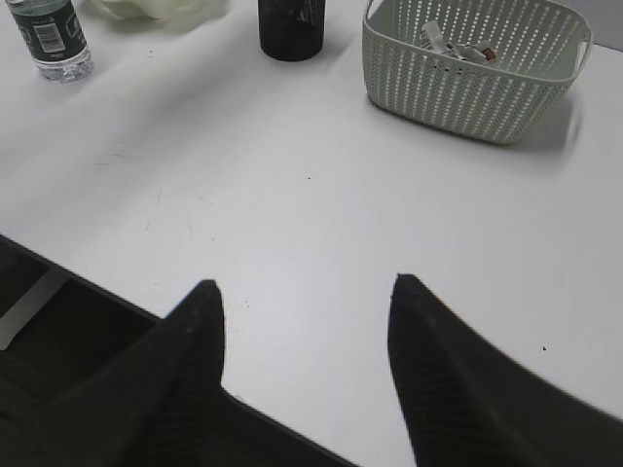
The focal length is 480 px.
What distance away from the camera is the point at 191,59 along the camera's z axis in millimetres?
562

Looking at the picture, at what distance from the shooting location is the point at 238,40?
1.931 feet

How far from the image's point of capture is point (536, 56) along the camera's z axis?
0.53 meters

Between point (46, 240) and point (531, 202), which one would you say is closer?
point (46, 240)

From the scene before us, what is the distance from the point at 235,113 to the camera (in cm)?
50.6

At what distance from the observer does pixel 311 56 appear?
1.863 feet

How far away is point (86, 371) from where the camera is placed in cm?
104.6

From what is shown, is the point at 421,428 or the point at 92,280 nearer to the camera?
the point at 421,428

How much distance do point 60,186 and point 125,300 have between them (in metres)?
0.14

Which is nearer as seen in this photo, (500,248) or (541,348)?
(541,348)

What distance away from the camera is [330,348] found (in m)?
0.35

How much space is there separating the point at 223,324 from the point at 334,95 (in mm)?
442

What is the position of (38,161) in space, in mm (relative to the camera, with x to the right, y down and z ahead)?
(-261, -51, 456)

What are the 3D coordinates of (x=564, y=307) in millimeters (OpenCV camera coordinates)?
(192, 71, 372)

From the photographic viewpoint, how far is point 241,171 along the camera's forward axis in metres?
0.45

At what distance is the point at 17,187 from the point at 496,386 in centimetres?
47.2

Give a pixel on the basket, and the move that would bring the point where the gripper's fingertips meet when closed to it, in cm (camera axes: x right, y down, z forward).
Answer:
(466,74), offset (13.6, -15.1, 30.5)

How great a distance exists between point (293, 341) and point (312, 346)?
1.5cm
